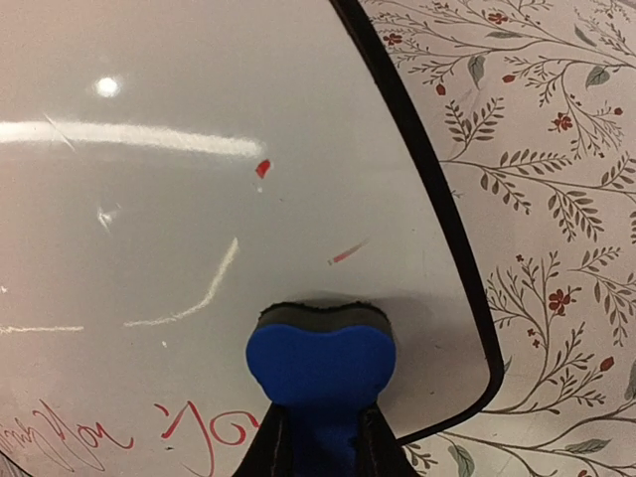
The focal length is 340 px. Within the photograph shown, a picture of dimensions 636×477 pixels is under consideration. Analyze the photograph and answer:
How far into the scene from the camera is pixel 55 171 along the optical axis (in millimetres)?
80

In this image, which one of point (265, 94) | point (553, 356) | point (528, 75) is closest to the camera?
point (265, 94)

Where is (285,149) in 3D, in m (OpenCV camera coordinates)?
(-0.008, -0.021, 0.078)

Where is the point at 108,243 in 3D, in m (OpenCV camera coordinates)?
(-0.063, 0.002, 0.088)

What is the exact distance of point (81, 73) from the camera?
6.9cm

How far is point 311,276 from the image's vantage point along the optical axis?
0.091m

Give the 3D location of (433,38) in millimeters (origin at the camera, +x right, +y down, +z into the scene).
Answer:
(85, -149, 214)

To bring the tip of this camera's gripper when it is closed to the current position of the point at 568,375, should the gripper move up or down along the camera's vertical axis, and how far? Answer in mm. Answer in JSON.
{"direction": "down", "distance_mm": 19}

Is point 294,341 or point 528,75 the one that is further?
point 528,75

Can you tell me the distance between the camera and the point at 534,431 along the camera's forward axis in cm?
13.1

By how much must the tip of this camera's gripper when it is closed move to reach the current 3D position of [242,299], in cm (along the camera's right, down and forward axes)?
(-2.3, -3.5, 0.1)

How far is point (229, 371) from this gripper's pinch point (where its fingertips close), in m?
0.035

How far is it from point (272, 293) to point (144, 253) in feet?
0.129

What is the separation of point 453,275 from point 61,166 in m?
0.120

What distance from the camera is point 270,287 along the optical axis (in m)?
0.093

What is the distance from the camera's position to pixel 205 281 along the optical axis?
92 millimetres

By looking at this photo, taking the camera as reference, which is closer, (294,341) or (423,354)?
(294,341)

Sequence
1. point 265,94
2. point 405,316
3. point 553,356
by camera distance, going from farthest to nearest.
point 553,356 → point 405,316 → point 265,94

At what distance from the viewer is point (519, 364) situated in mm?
145

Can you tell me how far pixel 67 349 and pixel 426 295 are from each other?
0.138 m

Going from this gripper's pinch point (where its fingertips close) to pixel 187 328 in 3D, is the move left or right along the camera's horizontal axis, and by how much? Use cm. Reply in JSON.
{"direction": "left", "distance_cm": 4.3}

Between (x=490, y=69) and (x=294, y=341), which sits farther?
(x=490, y=69)

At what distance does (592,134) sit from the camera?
161 millimetres

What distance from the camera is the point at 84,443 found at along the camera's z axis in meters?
0.139

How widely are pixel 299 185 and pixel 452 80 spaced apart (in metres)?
0.178

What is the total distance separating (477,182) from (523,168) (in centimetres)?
3.1

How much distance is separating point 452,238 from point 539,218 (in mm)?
114
